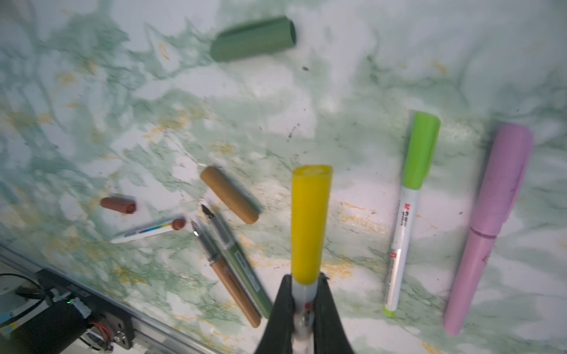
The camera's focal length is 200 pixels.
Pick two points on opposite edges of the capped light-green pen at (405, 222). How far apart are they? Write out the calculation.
Real size ≈ 13.9 cm
Edge pixels: (387, 316), (428, 113)
Apparent size = √((428 − 387)² + (316 − 113)²) = 207 px
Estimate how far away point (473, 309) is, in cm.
14.0
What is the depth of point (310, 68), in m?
0.125
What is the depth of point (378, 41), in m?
0.111
